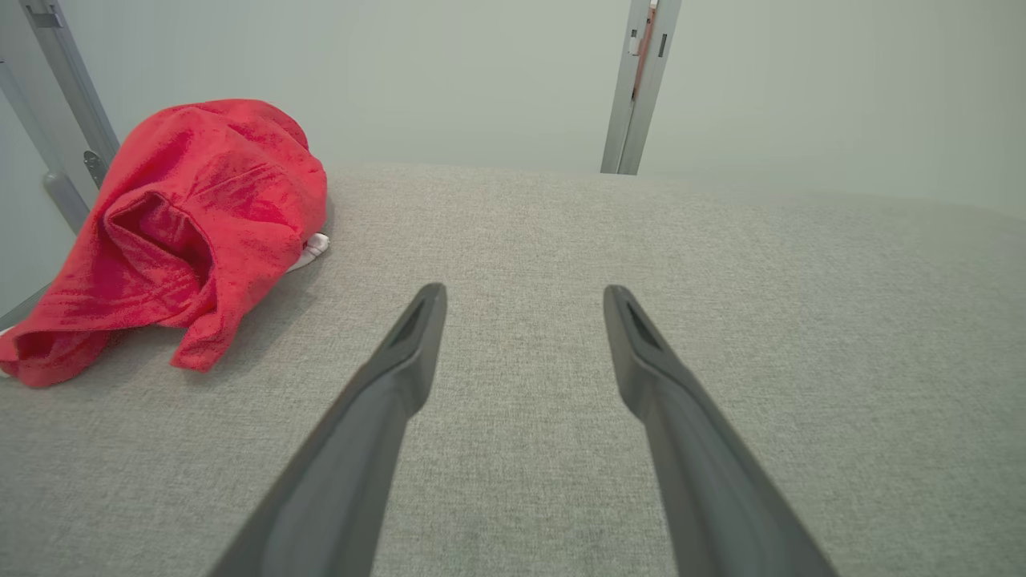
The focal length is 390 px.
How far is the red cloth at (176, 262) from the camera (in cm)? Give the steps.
Physical size ≈ 9.5 cm
Opposite edges: (92, 209), (249, 309)
Apparent size = √((249 − 92)² + (309 − 209)²) = 186 px
Distance = focal length × physical size ÷ apparent size = 390 × 9.5 ÷ 186 = 19.9 cm
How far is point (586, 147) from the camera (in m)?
0.76
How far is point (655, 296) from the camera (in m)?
0.27
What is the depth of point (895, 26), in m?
0.62
